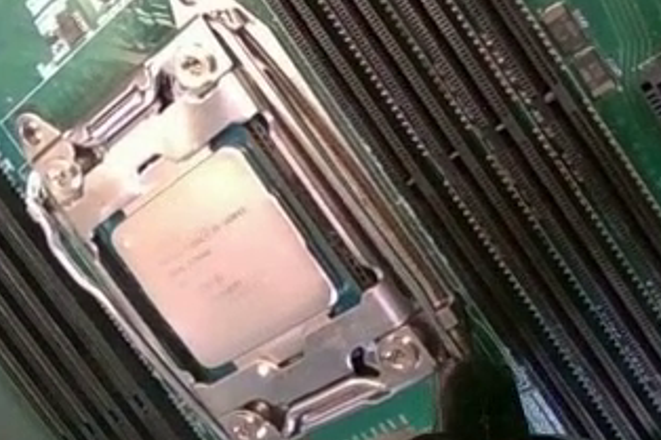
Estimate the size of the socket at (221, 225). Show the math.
True size ≈ 8.4 cm
Edges: (124, 80), (347, 414)
Apparent size = √((347 - 124)² + (414 - 80)²) = 402 px
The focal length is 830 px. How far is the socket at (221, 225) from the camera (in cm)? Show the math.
Distance = focal length · true size / apparent size = 830 · 8.4 / 402 = 17.3 cm
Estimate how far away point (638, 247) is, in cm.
14.4
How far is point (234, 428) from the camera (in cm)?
18.9
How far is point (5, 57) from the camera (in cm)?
18.3
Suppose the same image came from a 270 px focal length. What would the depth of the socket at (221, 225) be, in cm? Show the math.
Distance = focal length · true size / apparent size = 270 · 8.4 / 402 = 5.6 cm
